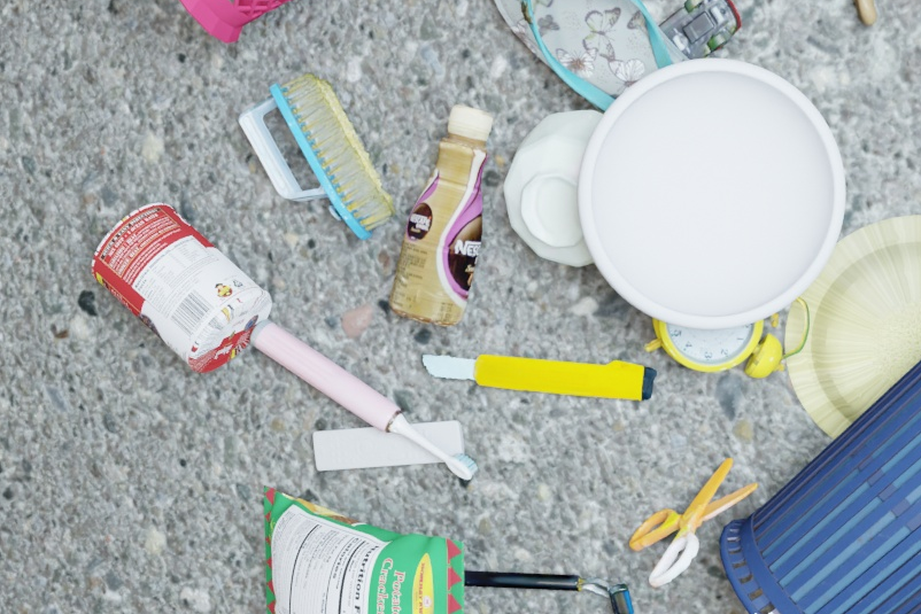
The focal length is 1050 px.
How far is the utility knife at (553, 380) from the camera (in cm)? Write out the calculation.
Edges: (423, 365), (653, 383)
Real size parallel to the image plane ~ 18.3 cm
Size in pixels = sqrt((653 - 423)**2 + (383 - 365)**2) = 231 px
Depth = focal length * real size / size in pixels = 1050 * 18.3 / 231 = 83.2 cm
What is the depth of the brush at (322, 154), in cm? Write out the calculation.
Edges: (275, 84), (360, 239)
Real size parallel to the image plane ~ 14.1 cm
Size in pixels = sqrt((360 - 275)**2 + (239 - 84)**2) = 177 px
Depth = focal length * real size / size in pixels = 1050 * 14.1 / 177 = 83.6 cm
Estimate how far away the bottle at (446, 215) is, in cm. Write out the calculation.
Edges: (473, 108), (424, 322)
Real size parallel to the image plane ~ 17.1 cm
Size in pixels = sqrt((473 - 424)**2 + (322 - 108)**2) = 220 px
Depth = focal length * real size / size in pixels = 1050 * 17.1 / 220 = 81.6 cm
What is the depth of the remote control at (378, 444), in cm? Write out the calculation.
Edges: (313, 451), (463, 441)
Real size parallel to the image plane ~ 12.5 cm
Size in pixels = sqrt((463 - 313)**2 + (451 - 441)**2) = 150 px
Depth = focal length * real size / size in pixels = 1050 * 12.5 / 150 = 87.5 cm
